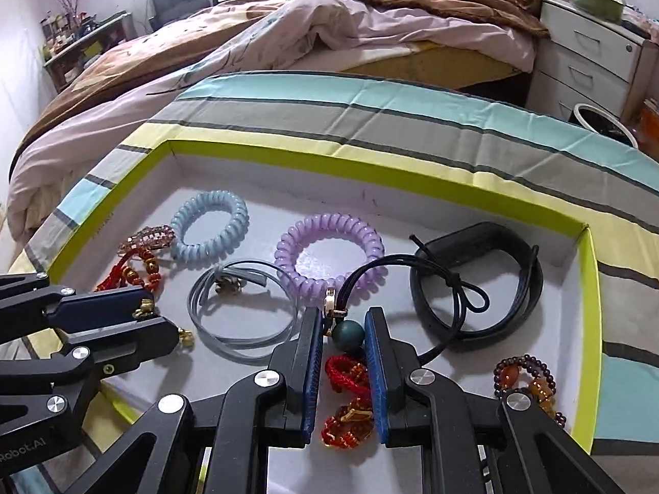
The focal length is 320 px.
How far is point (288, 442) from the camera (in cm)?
6.6
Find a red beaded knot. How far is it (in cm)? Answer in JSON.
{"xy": [345, 374], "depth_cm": 11.1}
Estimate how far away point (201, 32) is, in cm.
91.0
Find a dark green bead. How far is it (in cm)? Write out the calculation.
Position in the image: (347, 336)
Edge pixels: (343, 352), (354, 320)
Apparent size = √((354 - 343)² + (352 - 320)²) = 34 px
Real size ≈ 1.3 cm
Distance = focal length · real size / apparent size = 320 · 1.3 / 34 = 12.2 cm
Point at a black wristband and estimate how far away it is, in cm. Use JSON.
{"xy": [476, 283], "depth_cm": 14.1}
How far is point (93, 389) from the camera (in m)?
0.079
